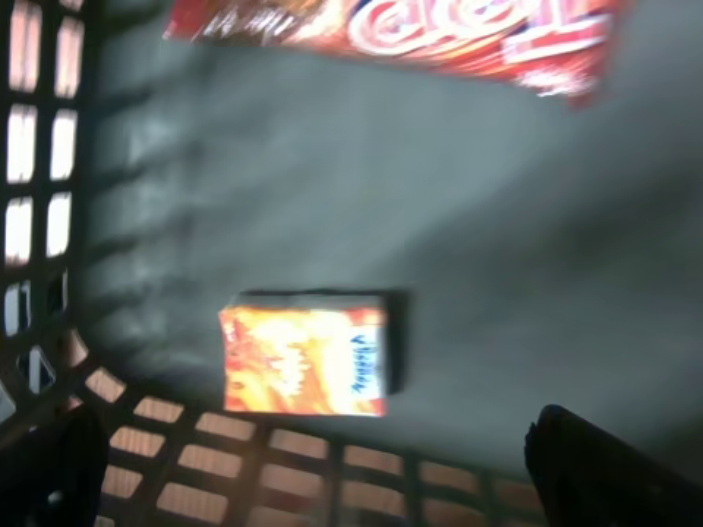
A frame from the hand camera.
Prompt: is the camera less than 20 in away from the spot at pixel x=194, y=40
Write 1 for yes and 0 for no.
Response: 1

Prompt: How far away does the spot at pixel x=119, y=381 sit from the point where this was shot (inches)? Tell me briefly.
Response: The spot at pixel x=119, y=381 has a depth from the camera of 9.1 in.

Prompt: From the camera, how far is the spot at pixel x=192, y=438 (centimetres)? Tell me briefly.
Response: In this image, the depth of the spot at pixel x=192, y=438 is roughly 21.0 cm.

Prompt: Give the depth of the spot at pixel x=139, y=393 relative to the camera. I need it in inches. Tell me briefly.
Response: From where the picture was taken, the spot at pixel x=139, y=393 is about 9.0 in away.

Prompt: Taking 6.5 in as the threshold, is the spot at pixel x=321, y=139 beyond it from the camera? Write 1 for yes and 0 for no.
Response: 1

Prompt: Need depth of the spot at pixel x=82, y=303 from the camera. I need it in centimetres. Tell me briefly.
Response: The range from the camera to the spot at pixel x=82, y=303 is 22.8 cm.

